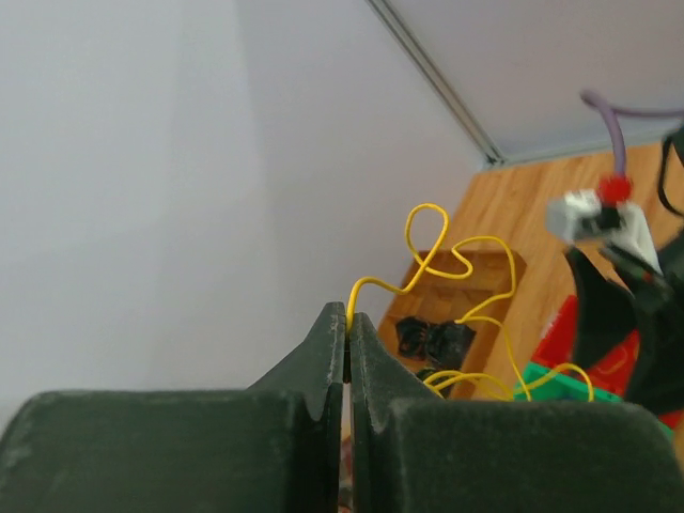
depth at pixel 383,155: 101.2 centimeters
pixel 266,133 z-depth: 85.1 centimeters
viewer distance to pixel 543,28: 85.9 centimeters
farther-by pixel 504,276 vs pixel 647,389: 52.0 centimeters
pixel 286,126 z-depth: 87.4 centimeters
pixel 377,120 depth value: 100.3 centimeters
